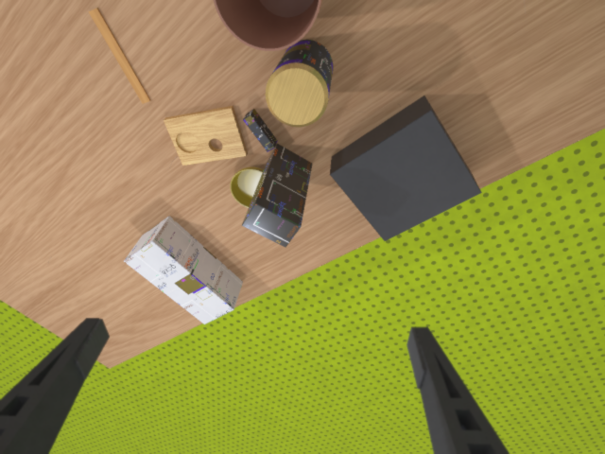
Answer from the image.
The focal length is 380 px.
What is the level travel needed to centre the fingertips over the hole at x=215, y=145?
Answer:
8.1 inches.
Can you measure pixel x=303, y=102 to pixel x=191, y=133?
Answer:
9.1 inches.
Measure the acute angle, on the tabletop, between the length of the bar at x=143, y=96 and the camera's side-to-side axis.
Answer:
70°.
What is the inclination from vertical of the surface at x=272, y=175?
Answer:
0°.
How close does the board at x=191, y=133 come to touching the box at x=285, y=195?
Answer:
1.2 inches.
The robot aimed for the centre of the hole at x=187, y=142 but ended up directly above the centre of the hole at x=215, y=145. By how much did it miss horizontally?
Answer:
1.7 inches.
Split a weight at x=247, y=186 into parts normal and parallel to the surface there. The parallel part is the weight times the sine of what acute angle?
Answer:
0°.
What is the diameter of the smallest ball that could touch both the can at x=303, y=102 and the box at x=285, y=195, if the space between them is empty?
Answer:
3.2 inches.
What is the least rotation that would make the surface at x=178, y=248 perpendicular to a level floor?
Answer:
0°.
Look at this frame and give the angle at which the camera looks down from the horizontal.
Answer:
53°.
